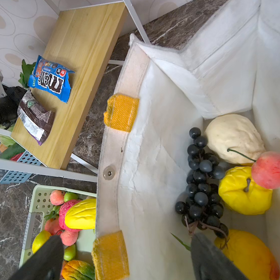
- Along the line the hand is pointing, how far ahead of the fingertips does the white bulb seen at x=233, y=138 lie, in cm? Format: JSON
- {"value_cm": 15.7}
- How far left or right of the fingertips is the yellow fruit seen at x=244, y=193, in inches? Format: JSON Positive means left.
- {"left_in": -6.3}
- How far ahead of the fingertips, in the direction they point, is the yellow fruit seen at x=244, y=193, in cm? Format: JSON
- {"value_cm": 11.5}
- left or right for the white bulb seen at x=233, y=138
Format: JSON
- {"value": "right"}
